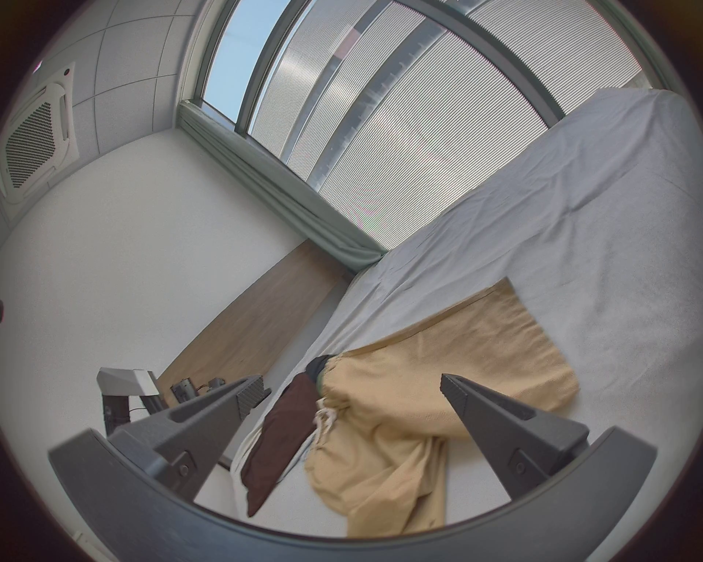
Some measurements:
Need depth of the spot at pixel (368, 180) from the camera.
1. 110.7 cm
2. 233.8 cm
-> 1
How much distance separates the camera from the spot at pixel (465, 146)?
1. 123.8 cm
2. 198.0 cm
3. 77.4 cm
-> 3
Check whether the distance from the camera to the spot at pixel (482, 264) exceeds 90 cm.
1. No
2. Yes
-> 1
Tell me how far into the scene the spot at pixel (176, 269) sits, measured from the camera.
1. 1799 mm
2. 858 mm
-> 2
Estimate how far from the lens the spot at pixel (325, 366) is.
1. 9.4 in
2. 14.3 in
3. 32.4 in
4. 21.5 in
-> 4
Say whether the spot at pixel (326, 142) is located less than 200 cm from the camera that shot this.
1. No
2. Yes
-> 2
